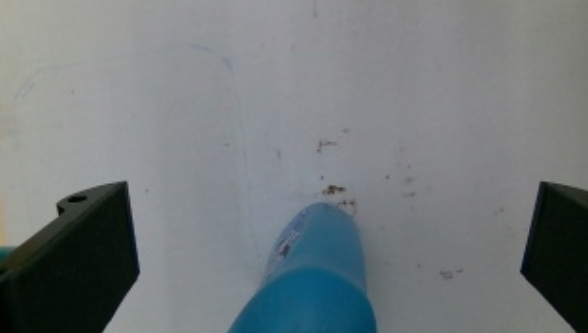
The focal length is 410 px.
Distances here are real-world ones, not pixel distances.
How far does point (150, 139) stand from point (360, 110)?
157 mm

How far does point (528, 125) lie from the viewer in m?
0.287

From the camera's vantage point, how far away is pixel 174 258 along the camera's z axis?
312mm

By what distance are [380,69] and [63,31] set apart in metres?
0.238

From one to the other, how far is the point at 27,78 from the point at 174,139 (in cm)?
12.4

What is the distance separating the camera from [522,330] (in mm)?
292

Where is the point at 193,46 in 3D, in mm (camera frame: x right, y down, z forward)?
(-73, -88, 304)

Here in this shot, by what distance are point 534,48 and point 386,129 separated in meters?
0.114

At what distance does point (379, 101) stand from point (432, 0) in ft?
0.252

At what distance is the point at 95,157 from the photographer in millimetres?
314

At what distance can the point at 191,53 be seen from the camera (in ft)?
0.999

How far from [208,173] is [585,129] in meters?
0.268

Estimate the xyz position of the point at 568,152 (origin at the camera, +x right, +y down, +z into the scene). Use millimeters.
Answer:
(191, -10, 285)

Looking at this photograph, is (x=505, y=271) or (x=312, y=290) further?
(x=505, y=271)

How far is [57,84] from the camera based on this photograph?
1.029 ft

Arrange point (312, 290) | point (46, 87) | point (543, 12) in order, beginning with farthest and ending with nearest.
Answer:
1. point (46, 87)
2. point (543, 12)
3. point (312, 290)

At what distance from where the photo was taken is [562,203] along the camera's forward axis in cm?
8.7

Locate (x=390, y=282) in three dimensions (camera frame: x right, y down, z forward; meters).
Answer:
(0.071, 0.086, 0.299)

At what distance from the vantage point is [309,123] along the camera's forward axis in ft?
0.982

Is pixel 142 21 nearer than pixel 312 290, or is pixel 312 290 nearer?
pixel 312 290

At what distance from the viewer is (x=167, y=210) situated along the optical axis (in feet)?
1.019

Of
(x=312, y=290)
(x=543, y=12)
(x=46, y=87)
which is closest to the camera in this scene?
(x=312, y=290)
